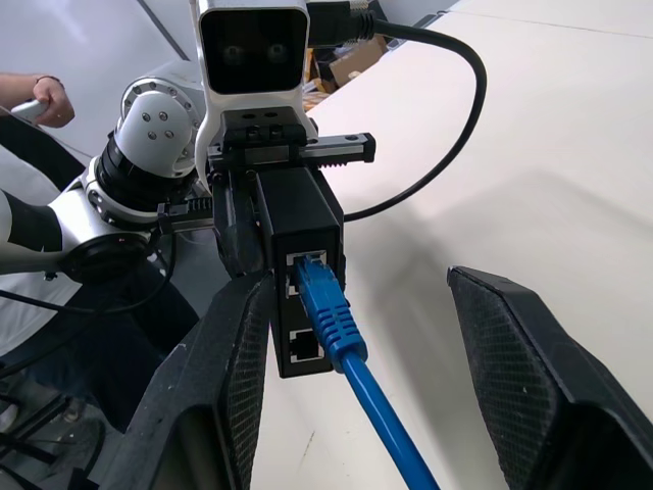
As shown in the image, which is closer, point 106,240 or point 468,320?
point 468,320

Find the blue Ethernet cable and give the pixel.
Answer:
(380, 412)

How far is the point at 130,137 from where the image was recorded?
24.7cm

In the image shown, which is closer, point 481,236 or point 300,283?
point 300,283

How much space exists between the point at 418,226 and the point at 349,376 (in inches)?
9.05

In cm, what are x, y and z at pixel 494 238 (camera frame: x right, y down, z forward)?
(11.0, -0.4, 25.5)

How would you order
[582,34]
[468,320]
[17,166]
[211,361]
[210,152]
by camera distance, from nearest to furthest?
[211,361] < [468,320] < [210,152] < [582,34] < [17,166]

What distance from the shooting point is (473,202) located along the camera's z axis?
0.29 meters

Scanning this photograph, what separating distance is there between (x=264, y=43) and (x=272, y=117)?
30mm

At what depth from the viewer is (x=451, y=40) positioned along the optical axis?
0.17 meters

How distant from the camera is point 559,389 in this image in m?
0.06

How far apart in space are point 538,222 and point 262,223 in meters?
0.19

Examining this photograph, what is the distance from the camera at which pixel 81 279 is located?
0.30m

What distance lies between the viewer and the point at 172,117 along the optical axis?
239 millimetres

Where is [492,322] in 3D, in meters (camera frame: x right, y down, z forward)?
(0.033, 0.015, 0.078)

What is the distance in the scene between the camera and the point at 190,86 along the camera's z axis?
23.7 cm

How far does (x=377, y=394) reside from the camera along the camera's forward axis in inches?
3.13
